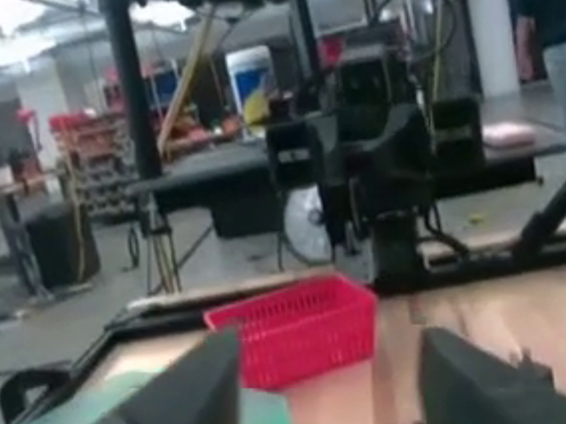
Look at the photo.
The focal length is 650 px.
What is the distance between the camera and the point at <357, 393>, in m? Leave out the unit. 0.542
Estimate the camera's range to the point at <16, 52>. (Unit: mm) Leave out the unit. 4380
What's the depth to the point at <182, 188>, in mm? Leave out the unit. 1170
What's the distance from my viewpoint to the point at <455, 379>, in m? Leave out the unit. 0.087
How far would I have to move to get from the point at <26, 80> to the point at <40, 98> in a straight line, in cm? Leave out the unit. 14.8
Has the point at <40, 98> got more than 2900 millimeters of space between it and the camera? Yes
